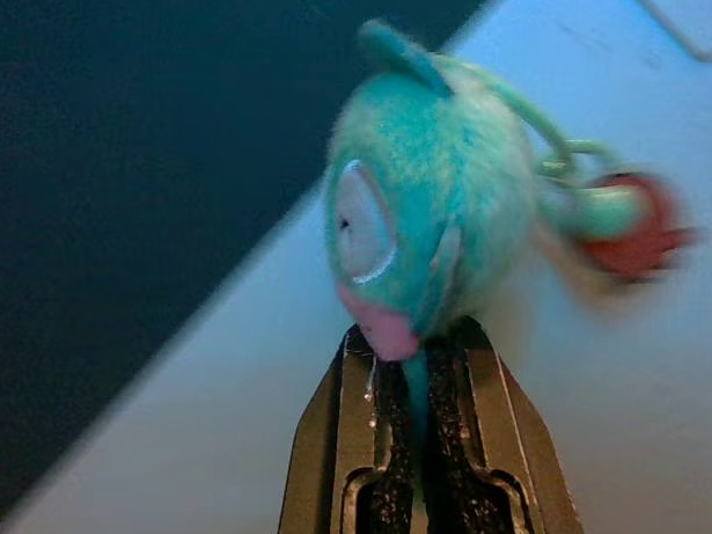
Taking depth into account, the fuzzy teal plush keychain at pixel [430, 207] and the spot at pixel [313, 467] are four centimetres apart.
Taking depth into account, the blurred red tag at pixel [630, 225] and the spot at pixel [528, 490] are eight centimetres apart.
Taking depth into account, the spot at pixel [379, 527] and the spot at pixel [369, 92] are seven centimetres apart.
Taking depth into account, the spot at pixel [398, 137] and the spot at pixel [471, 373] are four centimetres apart.
